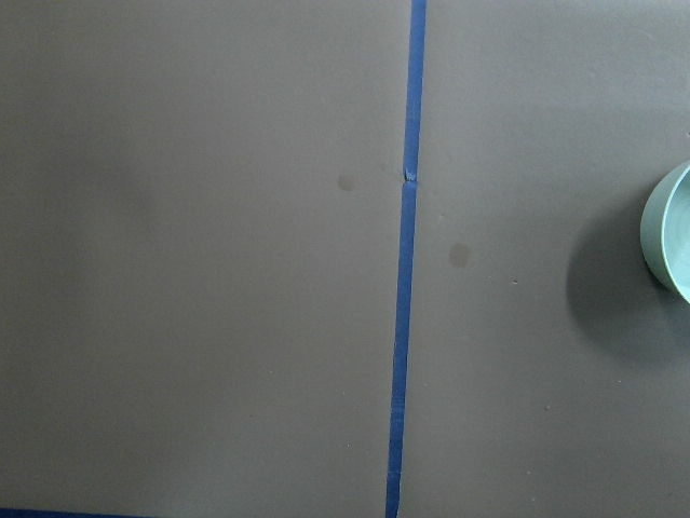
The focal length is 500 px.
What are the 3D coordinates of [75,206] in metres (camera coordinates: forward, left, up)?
(0.353, 0.190, 0.037)

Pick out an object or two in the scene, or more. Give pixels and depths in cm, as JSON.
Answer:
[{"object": "bowl", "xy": [671, 243], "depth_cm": 34.3}]

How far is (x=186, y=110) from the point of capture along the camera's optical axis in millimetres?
347

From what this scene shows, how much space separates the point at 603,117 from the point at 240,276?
272mm

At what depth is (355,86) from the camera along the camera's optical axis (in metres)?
0.343

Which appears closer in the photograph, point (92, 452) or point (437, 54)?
point (437, 54)

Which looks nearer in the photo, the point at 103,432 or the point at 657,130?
the point at 657,130

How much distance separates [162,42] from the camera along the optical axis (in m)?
0.343

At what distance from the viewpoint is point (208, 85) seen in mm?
345

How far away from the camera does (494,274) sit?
0.352 m

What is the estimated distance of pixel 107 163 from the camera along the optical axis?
351mm

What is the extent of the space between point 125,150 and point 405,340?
0.237 metres

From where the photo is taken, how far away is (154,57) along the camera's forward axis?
344 millimetres

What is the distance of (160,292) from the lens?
1.172 feet

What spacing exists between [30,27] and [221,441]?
31.9 centimetres

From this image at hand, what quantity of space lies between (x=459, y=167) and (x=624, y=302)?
15.0 cm

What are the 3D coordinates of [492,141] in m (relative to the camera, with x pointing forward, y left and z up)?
(0.344, -0.101, 0.080)
